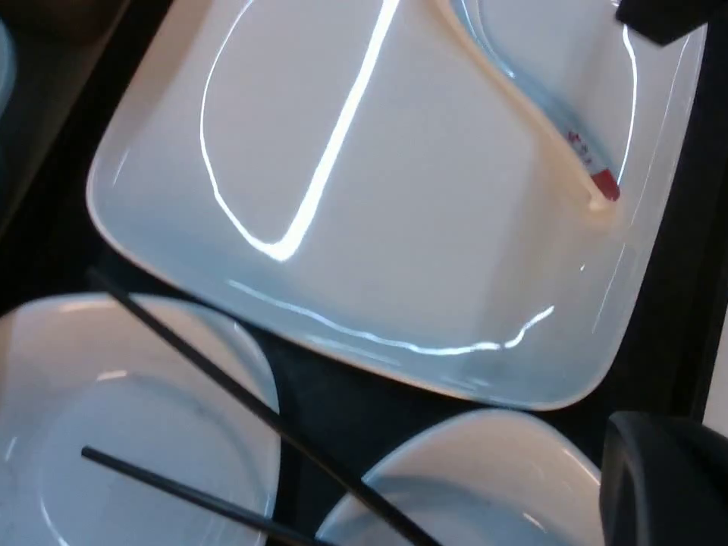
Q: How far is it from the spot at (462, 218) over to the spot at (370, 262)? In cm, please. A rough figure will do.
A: 5 centimetres
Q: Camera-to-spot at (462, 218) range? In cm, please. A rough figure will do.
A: 31 centimetres
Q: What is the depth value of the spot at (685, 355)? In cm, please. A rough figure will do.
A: 29 centimetres
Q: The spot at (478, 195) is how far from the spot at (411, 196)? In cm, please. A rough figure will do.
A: 3 centimetres
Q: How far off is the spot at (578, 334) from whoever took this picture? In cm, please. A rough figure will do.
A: 29 centimetres
